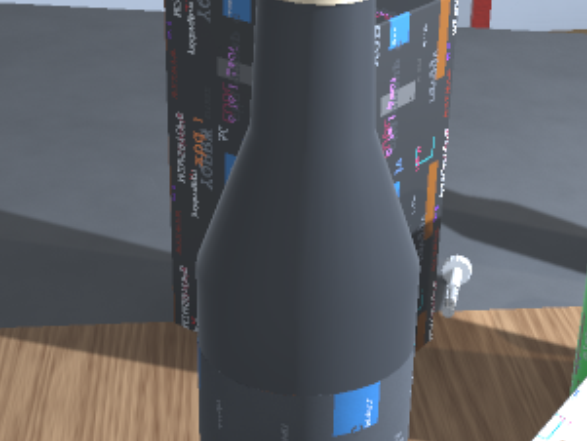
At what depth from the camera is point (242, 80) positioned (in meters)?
0.475

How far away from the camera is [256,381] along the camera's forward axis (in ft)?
1.020

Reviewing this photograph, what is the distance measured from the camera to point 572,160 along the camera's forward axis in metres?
0.727

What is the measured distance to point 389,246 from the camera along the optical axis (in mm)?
306

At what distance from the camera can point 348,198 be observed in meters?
0.297

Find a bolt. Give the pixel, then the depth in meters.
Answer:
(455, 278), 0.575 meters

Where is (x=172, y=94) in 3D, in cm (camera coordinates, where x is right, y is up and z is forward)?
(-4.9, 5.2, 50.2)

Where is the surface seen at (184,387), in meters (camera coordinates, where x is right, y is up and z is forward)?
(-0.045, -0.070, 0.511)

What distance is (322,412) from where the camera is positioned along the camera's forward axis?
31.2 centimetres

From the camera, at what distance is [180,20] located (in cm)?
48.4

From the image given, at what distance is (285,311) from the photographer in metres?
0.299
